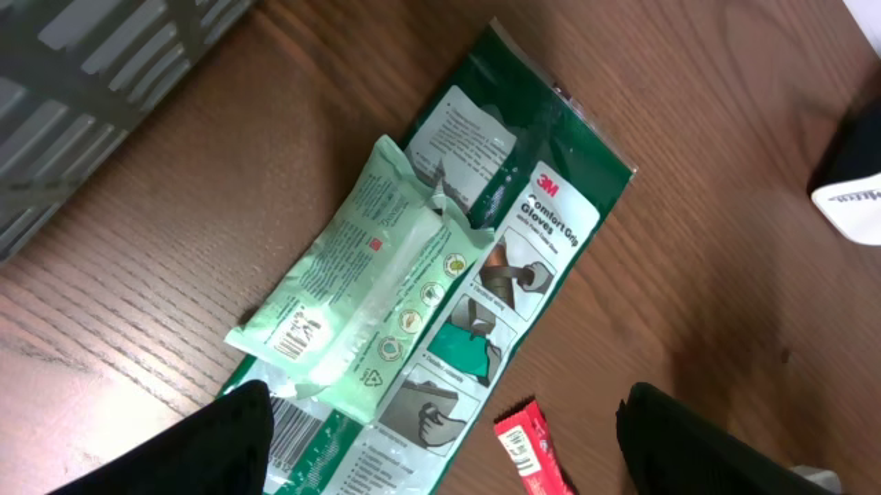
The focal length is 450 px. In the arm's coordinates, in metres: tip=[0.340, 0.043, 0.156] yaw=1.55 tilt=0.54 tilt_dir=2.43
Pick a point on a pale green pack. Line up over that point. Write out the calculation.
Pale green pack: at (335, 329)
Where the gripper would land: (344, 305)
Offset right in the image ≈ -0.005 m
Offset up in the image ≈ -0.012 m
Image right, in the arm's axes = (cos(yaw), sin(yaw)) = (cos(1.55), sin(1.55)) = (0.021, 1.000)
Image up, in the arm's axes = (-sin(yaw), cos(yaw)) = (-1.000, 0.021)
Move = offset right × image right + offset up × image up = -0.005 × (0.021, 1.000) + (-0.012) × (-1.000, 0.021) = (0.012, -0.005) m
Target = tip + move = (0.340, 0.043) + (0.012, -0.005) = (0.352, 0.038) m
Length of the move = √(0.012² + (-0.005)²) = 0.013 m
Lined up before moving (within 0.02 m)? 0.013 < 0.02, so yes
